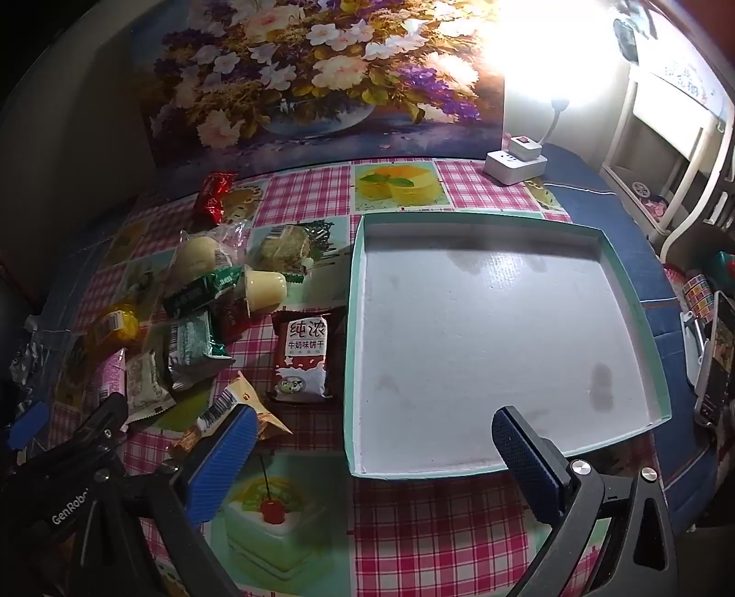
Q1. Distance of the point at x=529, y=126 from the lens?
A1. 40.1 centimeters.

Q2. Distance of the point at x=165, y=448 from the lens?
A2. 19.0 centimeters.

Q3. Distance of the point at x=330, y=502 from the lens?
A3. 17.0 centimeters.

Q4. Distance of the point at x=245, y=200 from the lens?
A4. 35.4 centimeters.

